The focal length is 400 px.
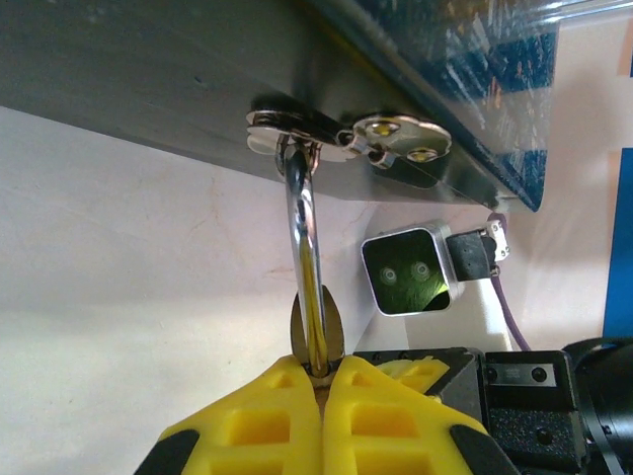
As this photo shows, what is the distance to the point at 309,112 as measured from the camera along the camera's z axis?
65 millimetres

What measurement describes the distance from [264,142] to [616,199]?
661 mm

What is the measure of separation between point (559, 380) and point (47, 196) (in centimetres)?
18.8

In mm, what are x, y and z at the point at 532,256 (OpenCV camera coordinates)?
(332, 30, 607)

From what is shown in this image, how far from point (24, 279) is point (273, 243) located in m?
0.085

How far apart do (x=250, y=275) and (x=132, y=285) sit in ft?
0.153

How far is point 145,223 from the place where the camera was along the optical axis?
11.2cm

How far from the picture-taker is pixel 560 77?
63.7cm

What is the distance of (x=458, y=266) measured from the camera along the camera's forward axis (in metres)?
0.191

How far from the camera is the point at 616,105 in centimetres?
58.9

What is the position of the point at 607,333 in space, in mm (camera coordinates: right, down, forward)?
(400, 132, 541)

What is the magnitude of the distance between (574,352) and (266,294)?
18.0 centimetres

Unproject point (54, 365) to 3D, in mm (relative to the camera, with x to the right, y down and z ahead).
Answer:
(-64, 31, 96)

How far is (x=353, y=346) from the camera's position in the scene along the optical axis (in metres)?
0.220

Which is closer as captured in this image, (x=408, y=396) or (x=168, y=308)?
(x=408, y=396)

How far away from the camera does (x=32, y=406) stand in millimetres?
93

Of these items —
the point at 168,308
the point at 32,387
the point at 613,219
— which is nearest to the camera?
the point at 32,387

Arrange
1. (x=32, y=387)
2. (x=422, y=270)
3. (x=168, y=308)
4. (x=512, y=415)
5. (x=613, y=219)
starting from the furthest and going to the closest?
(x=613, y=219) > (x=422, y=270) > (x=512, y=415) > (x=168, y=308) > (x=32, y=387)

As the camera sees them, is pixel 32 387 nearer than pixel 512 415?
Yes

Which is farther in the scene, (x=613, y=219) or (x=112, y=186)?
(x=613, y=219)

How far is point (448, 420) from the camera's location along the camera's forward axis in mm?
65

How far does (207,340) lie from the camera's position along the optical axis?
13.5 centimetres
